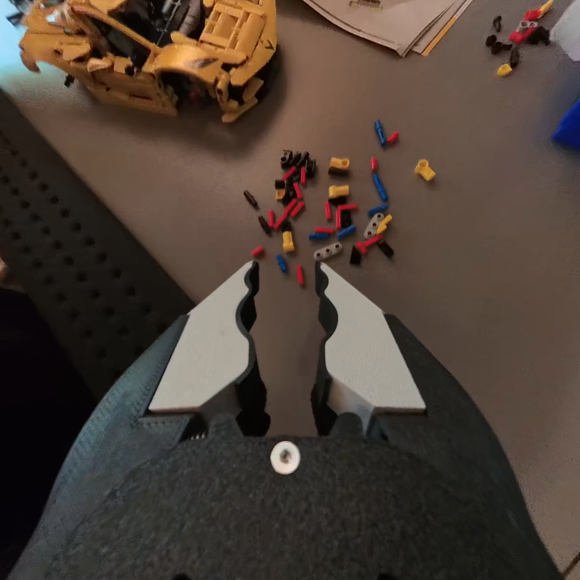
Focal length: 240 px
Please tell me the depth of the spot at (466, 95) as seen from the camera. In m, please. around 0.205 metres
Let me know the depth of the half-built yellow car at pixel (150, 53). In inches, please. around 8.4 inches
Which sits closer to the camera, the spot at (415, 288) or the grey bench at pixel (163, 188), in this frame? the spot at (415, 288)
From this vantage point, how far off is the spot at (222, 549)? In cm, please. around 3.9 centimetres
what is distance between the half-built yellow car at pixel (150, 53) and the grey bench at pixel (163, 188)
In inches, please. around 4.3 inches
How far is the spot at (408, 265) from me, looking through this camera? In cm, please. around 18.4 centimetres
